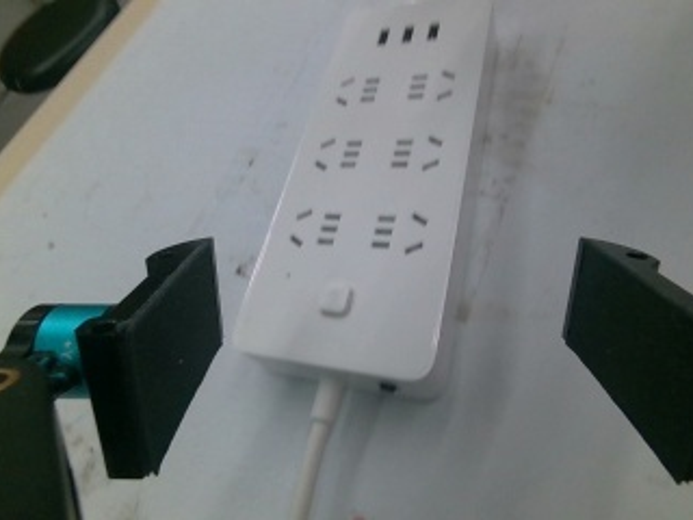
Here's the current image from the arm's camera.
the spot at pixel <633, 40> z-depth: 242 millimeters.
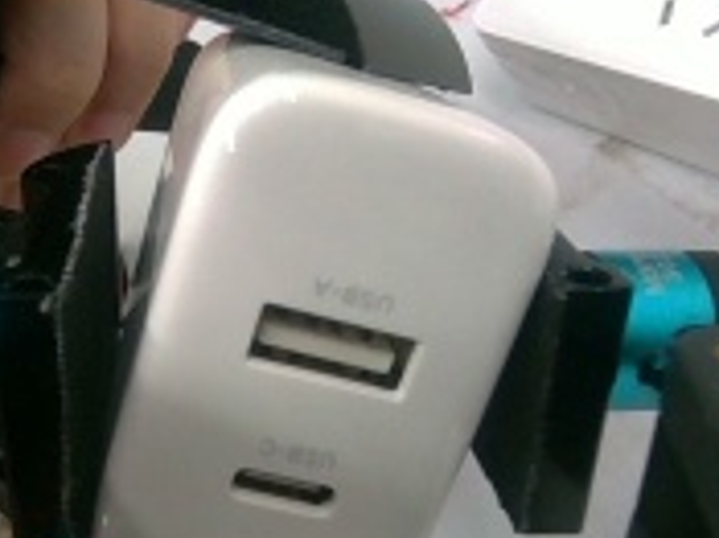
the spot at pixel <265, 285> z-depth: 80 millimeters.
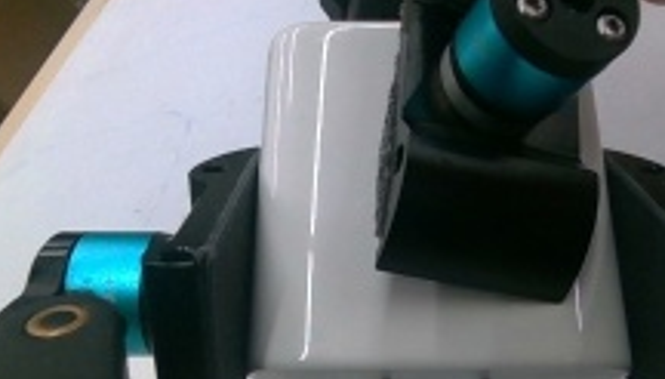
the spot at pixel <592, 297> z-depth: 83 millimeters.
